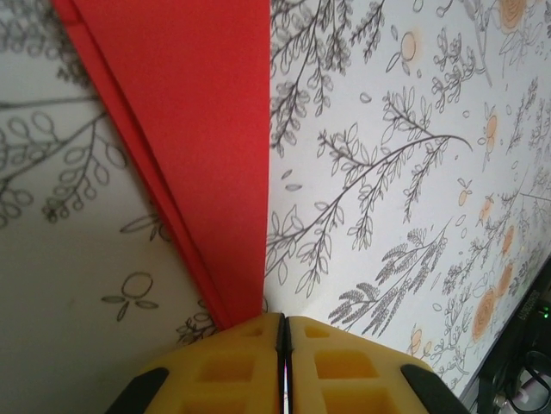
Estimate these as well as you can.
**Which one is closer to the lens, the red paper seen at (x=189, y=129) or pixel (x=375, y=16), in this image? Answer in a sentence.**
That would be the red paper seen at (x=189, y=129).

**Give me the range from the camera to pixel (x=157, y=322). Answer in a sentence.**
The camera is 0.072 m from pixel (x=157, y=322).

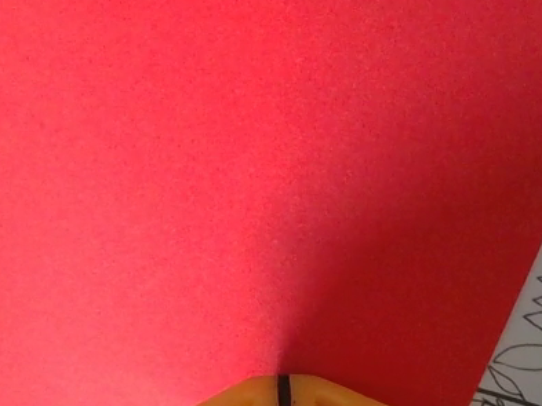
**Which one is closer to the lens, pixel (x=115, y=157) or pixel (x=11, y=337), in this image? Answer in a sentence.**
That would be pixel (x=115, y=157).

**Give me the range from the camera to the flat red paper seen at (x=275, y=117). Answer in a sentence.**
The camera is 0.079 m from the flat red paper seen at (x=275, y=117).

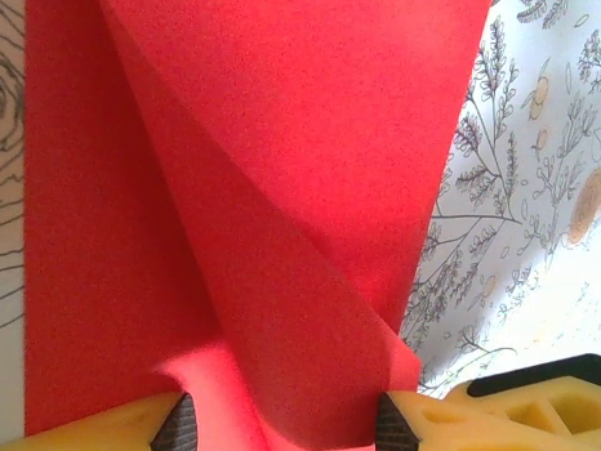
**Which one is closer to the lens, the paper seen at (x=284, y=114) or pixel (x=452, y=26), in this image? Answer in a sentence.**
That would be the paper seen at (x=284, y=114).

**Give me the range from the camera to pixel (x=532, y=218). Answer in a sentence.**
The camera is 0.197 m from pixel (x=532, y=218).

